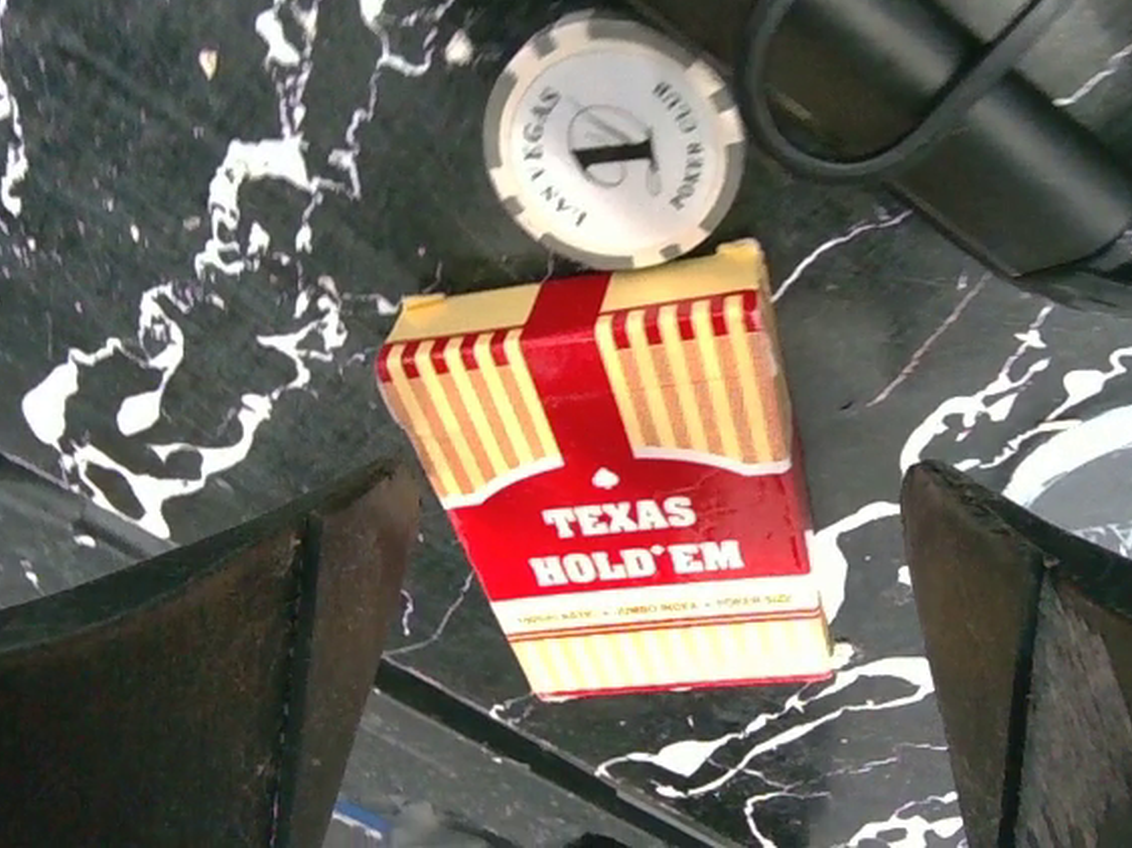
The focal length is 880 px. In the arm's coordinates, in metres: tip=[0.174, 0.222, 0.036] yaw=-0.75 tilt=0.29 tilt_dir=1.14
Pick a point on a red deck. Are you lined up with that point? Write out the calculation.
Red deck: pixel (619, 466)
Spot straight below the gripper: (654, 465)
Error right in the image ≈ -0.006 m
Error up in the image ≈ 0.000 m
Image right, in the arm's axes = (cos(yaw), sin(yaw)) = (cos(-0.75), sin(-0.75)) = (0.732, -0.682)
Image up, in the arm's axes = (-sin(yaw), cos(yaw)) = (0.682, 0.732)
Move = error right × image right + error up × image up = -0.006 × (0.732, -0.682) + 0.000 × (0.682, 0.732) = (-0.004, 0.004) m
New position = tip + move = (0.174, 0.222) + (-0.004, 0.004) = (0.170, 0.226) m
Distance to move = √((-0.004)² + 0.004²) = 0.006 m
Lined up (within 0.02 m)? 0.006 < 0.02, so yes
